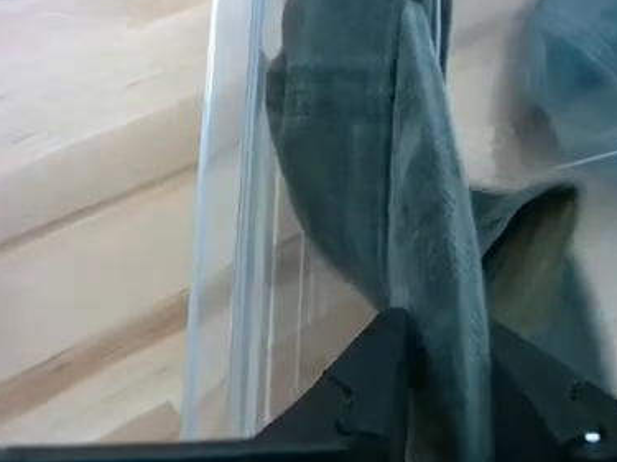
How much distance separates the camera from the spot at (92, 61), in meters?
Estimated at 0.289 meters.
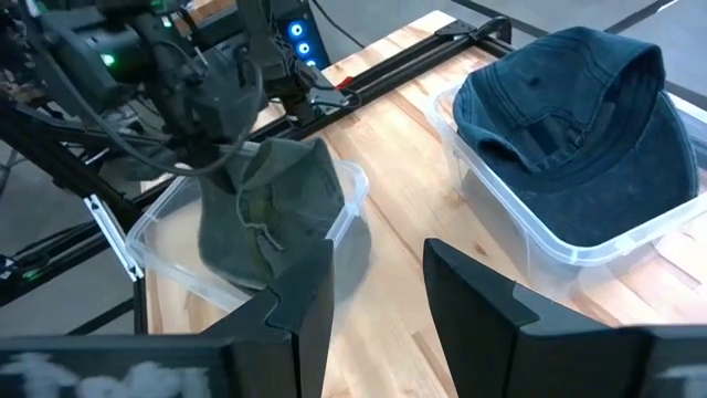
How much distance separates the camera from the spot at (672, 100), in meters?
Estimated at 0.312 meters.
